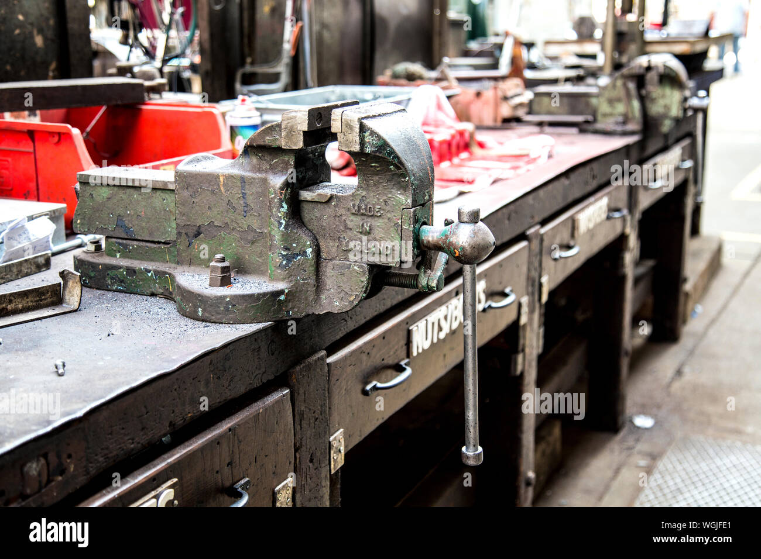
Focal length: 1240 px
Operator: will need to grip the bench vise near column 277, row 220, how wide is it
(Unit: m) No need to be exact.
Robot: Roughly 0.2 m
Operator: I'd like to know which is nearer the camera: the bench vise near column 277, row 220 or the drawer handle near column 391, row 382.
Robot: The bench vise
Operator: Give an estimate of the distance between the drawer handle near column 391, row 382 and the bench vise near column 277, row 220. (Unit: m) No need to be exact.
Robot: Roughly 0.3 m
